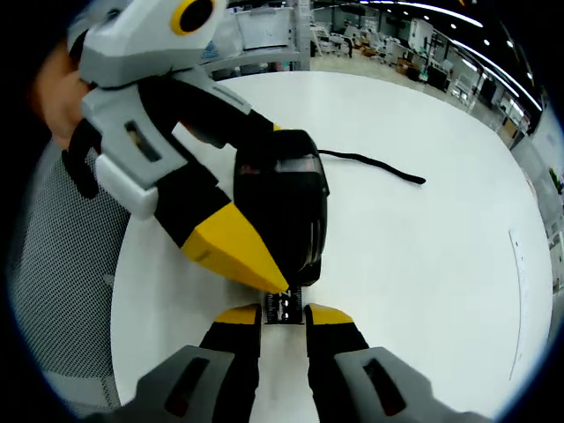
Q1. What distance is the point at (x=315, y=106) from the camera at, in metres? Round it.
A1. About 0.25 metres from the camera.

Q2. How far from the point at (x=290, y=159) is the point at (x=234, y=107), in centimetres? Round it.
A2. Best guess: 7 centimetres.

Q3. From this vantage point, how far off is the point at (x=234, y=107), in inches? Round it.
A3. 4 inches or so.

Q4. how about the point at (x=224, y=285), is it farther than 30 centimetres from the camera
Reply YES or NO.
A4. NO.

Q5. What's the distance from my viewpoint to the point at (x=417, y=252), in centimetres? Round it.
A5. Close to 14 centimetres.

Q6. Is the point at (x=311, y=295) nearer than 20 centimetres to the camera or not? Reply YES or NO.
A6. YES.

